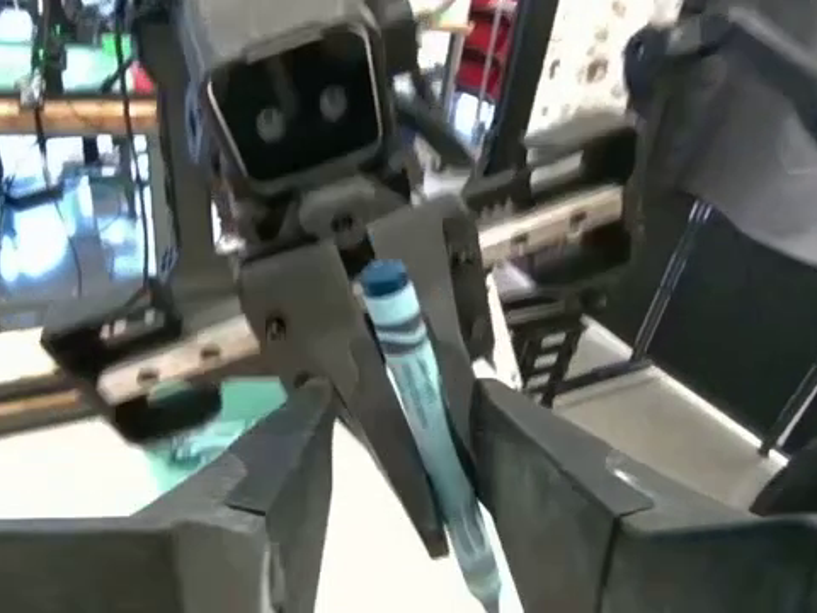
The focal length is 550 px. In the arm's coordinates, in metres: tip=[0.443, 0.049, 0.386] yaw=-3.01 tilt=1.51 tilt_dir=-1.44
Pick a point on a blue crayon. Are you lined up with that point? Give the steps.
Blue crayon: at (390, 297)
Where the gripper would land if lowered straight down: (401, 423)
Offset right in the image ~ -0.005 m
Offset up in the image ~ 0.000 m
Image right, in the arm's axes = (cos(yaw), sin(yaw)) = (cos(-3.01), sin(-3.01)) = (-0.991, -0.131)
Image up, in the arm's axes = (-sin(yaw), cos(yaw)) = (0.131, -0.991)
Move = offset right * image right + offset up * image up = -0.005 * (-0.991, -0.131) + 0.000 * (0.131, -0.991) = (0.005, 0.001) m
Target = tip + move = (0.443, 0.049) + (0.005, 0.001) = (0.448, 0.050) m
Distance to move = sqrt(0.005**2 + 0.001**2) = 0.005 m
Lined up (within 0.02 m)? 0.005 < 0.02, so yes
